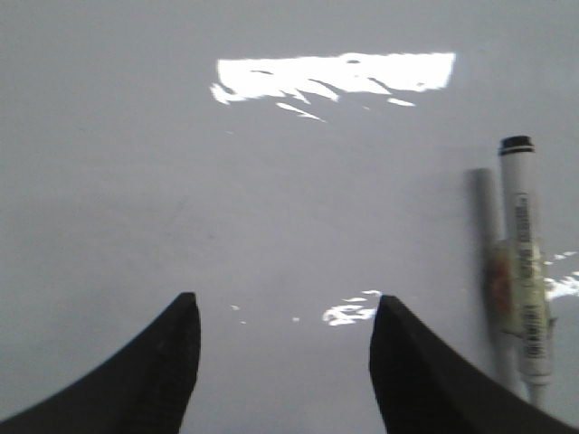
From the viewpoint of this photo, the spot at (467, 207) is 23.3 centimeters away.
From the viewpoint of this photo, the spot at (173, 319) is 9.4 centimeters away.
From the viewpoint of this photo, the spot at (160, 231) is 20.5 centimeters away.
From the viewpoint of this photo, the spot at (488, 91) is 24.4 centimeters away.
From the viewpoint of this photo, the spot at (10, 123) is 20.0 centimeters away.
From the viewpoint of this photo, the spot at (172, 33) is 21.6 centimeters away.
